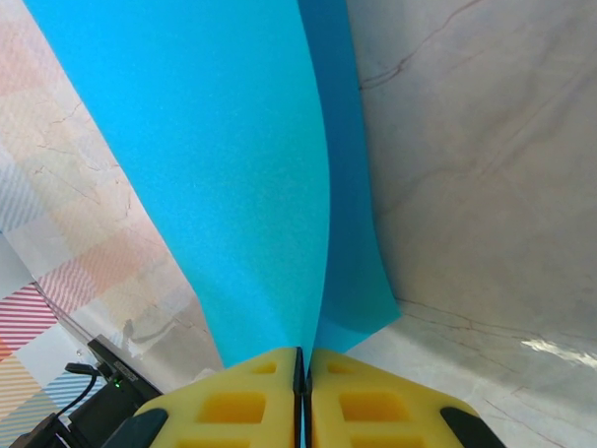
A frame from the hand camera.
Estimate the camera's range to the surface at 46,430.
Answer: 34.8 cm
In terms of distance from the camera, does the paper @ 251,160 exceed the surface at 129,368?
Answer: no
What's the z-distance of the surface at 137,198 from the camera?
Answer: 15.7 cm
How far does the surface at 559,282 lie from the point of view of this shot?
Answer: 6.4 cm
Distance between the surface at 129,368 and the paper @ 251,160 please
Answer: 40.4 cm
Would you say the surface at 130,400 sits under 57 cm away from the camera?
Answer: yes
